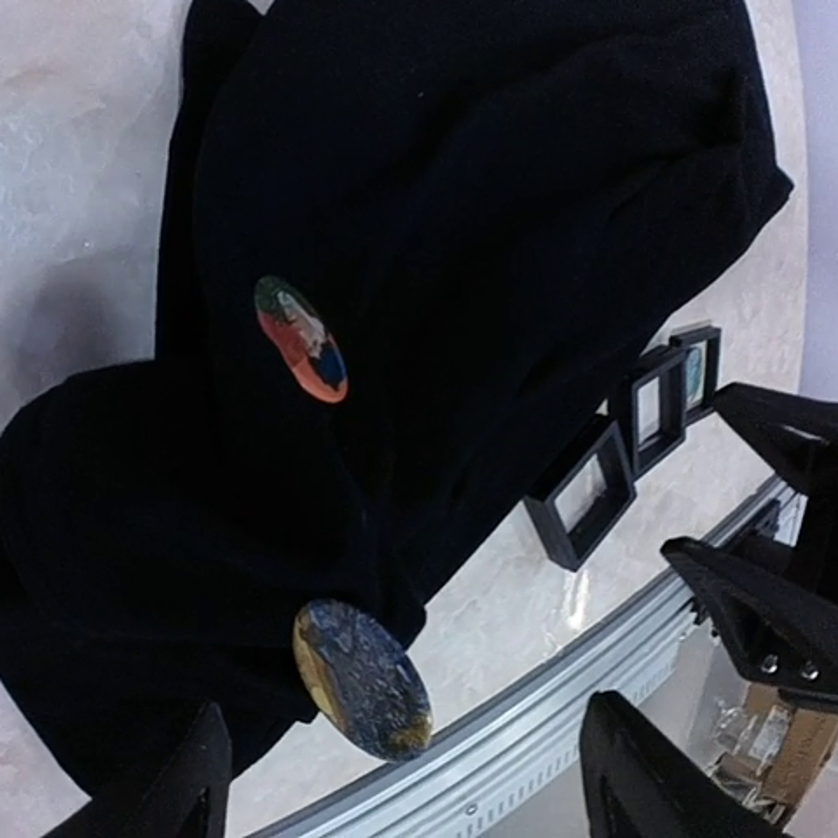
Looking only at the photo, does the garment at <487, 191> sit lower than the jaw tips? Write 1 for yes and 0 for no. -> 0.
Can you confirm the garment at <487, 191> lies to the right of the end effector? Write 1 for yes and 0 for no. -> 1
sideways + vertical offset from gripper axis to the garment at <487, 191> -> 41 millimeters to the right, then 69 millimeters up.
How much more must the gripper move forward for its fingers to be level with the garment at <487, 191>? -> Approx. 209 millimeters.
